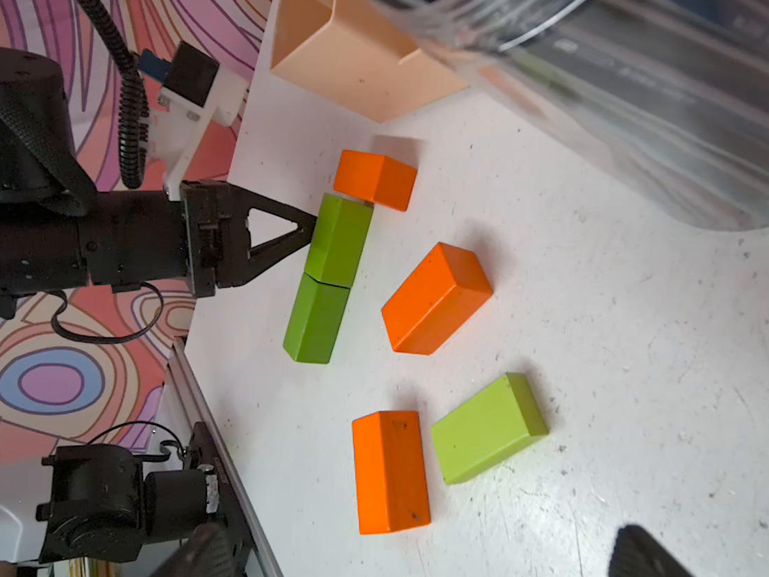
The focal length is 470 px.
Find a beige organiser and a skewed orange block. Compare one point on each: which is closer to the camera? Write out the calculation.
Beige organiser: pixel (342, 52), depth ≈ 27.2 cm
Skewed orange block: pixel (374, 176), depth ≈ 31.4 cm
Compare the depths: 27.2 < 31.4
Closer: beige organiser
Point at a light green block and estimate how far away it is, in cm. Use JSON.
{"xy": [495, 423], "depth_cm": 22.4}
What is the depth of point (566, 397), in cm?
21.5
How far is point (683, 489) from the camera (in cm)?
17.3
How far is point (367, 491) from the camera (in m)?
0.265
